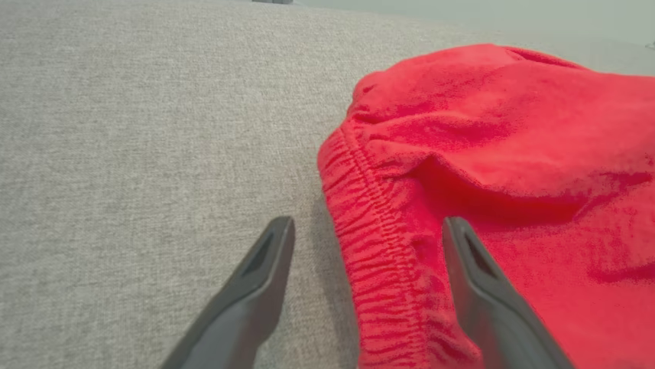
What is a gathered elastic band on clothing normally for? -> Keeping the garment snug on the body
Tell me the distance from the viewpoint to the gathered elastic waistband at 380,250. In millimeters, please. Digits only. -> 110
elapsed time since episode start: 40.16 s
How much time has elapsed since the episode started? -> 40.16 s
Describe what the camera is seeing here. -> A red garment with a gathered elastic edge lies on a grey woven fabric surface, with two dark gripper fingers reaching in from the bottom.
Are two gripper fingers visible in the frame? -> Yes, both are visible.
